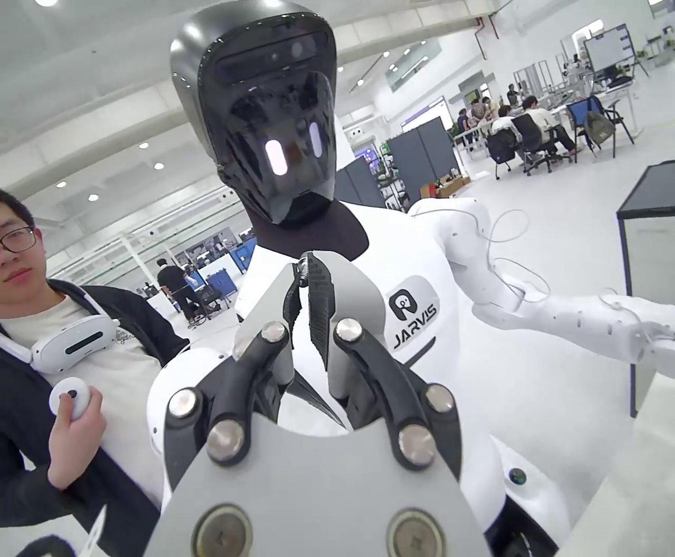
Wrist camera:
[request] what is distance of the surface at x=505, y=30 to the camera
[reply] 514.4 centimetres
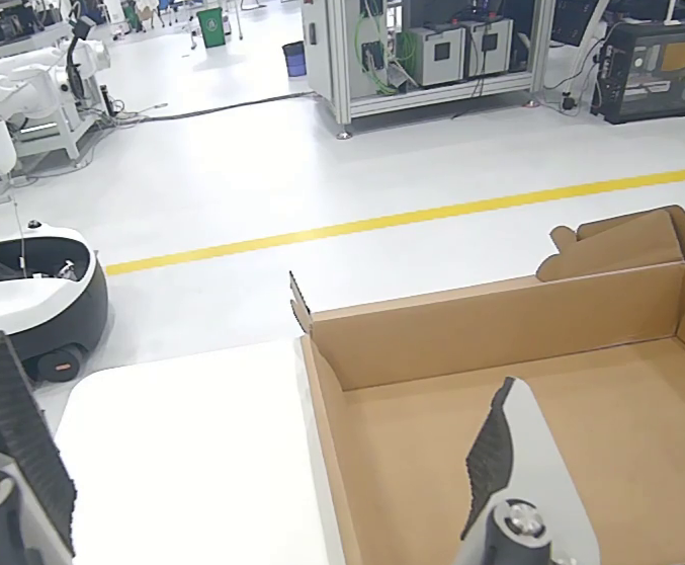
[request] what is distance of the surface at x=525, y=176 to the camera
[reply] 247.1 centimetres
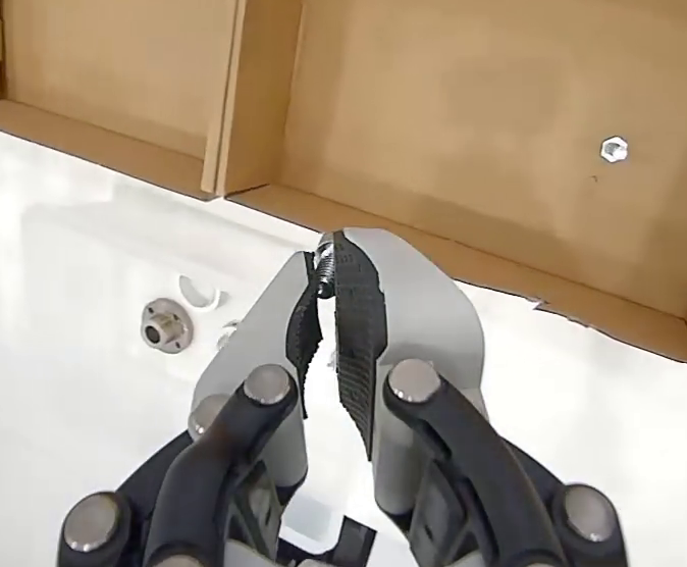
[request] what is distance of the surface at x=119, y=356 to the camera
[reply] 53.6 centimetres
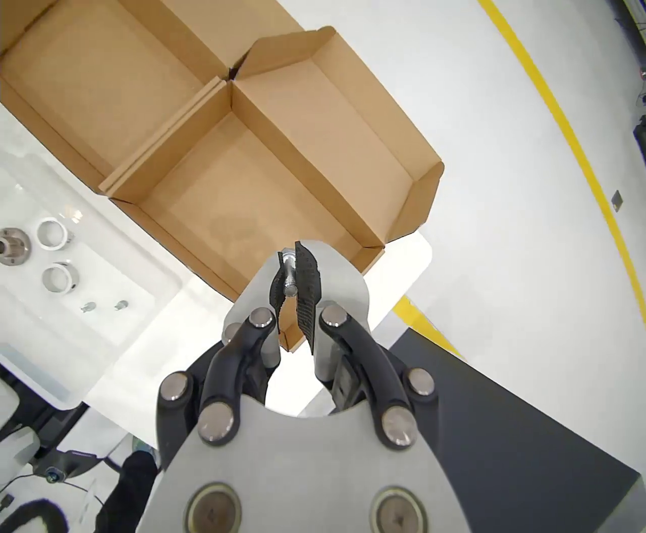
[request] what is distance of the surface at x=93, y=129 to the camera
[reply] 33.2 centimetres
